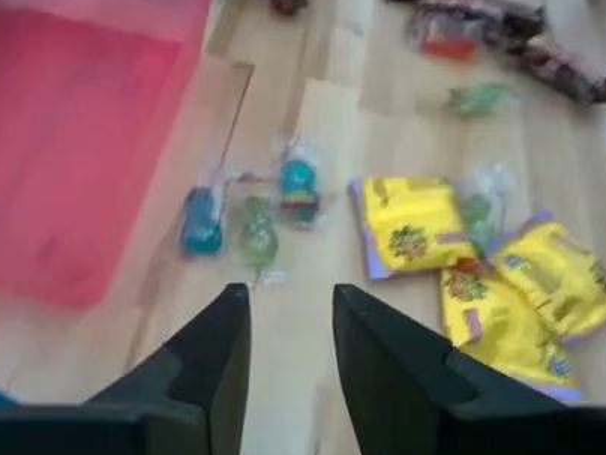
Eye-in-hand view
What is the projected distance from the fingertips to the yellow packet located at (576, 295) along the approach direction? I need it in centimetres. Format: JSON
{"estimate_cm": 16.4}

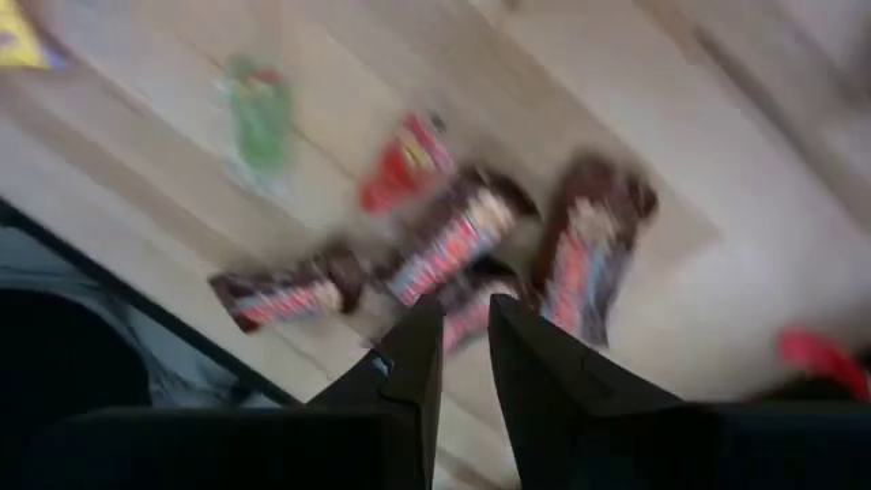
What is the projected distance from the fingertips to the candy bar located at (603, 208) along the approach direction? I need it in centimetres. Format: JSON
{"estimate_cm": 6.4}

